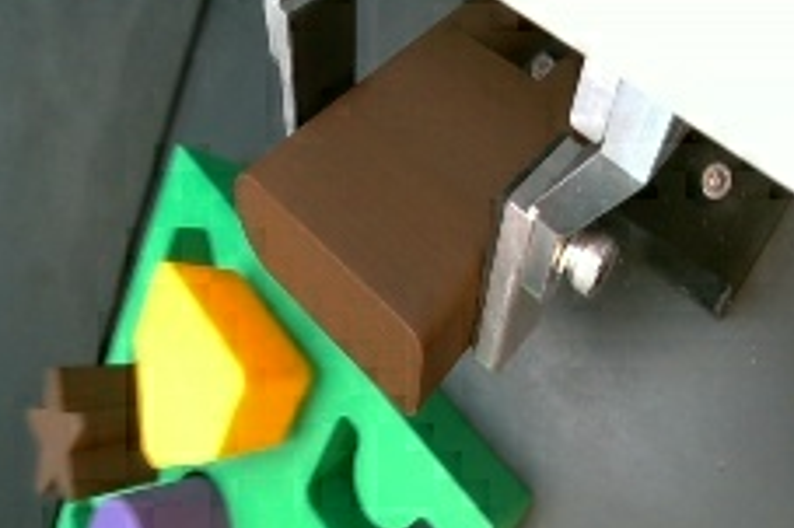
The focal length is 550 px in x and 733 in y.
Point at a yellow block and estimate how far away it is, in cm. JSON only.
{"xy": [218, 375], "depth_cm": 21.2}
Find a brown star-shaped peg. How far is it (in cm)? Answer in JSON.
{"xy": [85, 428], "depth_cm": 27.3}
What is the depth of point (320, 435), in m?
0.25
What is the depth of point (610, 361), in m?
0.23
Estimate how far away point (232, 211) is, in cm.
28.1
